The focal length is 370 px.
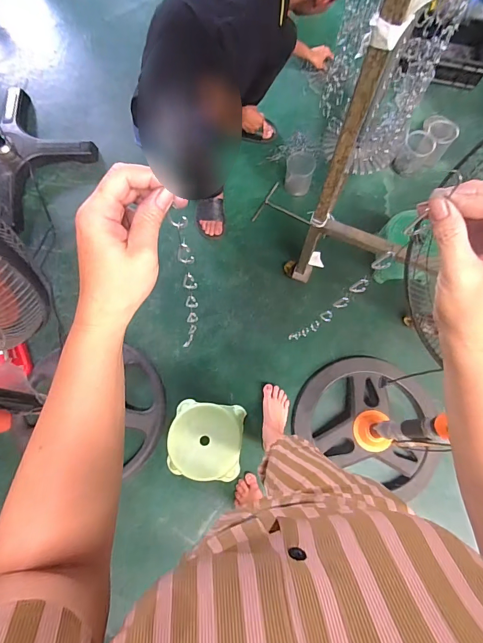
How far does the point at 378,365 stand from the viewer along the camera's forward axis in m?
1.23

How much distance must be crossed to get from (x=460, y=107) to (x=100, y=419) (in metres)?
1.80

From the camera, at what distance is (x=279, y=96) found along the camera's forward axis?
1552 millimetres

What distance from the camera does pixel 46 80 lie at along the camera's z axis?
5.120 feet

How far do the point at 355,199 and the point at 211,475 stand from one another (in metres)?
1.09

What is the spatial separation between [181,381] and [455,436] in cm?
104.6

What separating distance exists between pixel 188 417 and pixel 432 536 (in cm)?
90.2

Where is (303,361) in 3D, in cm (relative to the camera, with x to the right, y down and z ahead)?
(21.6, 13.9, 127.9)

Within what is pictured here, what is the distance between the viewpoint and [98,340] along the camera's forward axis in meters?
0.27

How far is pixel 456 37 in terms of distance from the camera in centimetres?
154.9

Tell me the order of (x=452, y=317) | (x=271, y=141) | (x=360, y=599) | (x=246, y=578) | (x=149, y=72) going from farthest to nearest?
(x=271, y=141) > (x=149, y=72) > (x=452, y=317) > (x=246, y=578) > (x=360, y=599)

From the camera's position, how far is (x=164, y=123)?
1.18m

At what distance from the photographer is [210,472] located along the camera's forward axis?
1.07 m

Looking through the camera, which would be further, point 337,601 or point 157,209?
point 157,209

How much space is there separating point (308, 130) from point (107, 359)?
1511 mm

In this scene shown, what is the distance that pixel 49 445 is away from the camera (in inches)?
10.66

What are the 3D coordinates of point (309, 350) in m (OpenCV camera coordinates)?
(0.238, 0.102, 1.292)

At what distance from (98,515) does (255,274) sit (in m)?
1.11

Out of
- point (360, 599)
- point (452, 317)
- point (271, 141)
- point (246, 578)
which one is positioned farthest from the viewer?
point (271, 141)

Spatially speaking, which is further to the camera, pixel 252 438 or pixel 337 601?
pixel 252 438

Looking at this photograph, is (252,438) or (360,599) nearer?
(360,599)

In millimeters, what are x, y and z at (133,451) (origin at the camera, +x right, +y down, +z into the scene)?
(-339, 409, 1155)

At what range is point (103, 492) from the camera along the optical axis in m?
0.29
